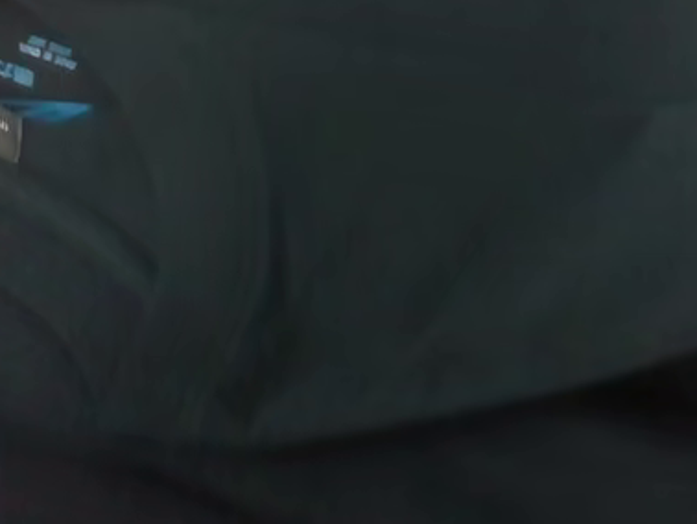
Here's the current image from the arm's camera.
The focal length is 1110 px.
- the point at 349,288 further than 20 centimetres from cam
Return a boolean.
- true
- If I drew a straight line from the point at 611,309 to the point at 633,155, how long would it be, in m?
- 0.041 metres
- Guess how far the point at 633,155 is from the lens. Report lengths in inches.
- 10.4 inches
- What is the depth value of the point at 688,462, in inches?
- 8.9 inches
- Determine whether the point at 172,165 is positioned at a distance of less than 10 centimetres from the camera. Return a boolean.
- false
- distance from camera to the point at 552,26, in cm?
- 28.7 centimetres
